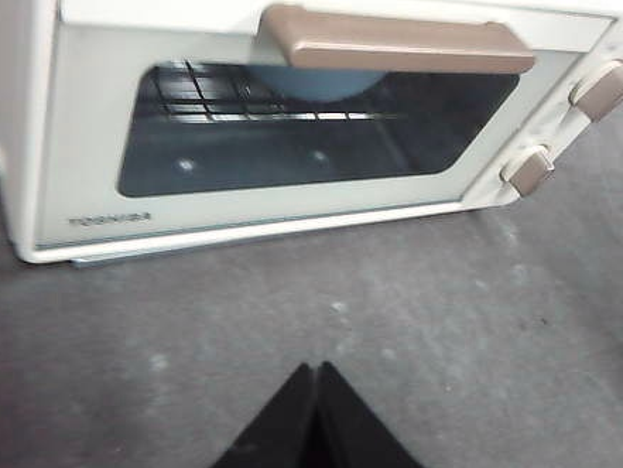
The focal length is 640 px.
Question: So is the surface at (488, 447) further from the camera than 16 cm, would you say?
Answer: Yes

Question: Report the depth value at the surface at (232, 187). Report lengths in cm.
Answer: Approximately 35.2 cm.

Question: Which one is deeper in the image, the surface at (435, 441) or the surface at (366, 241)?
Answer: The surface at (366, 241) lies farther out.

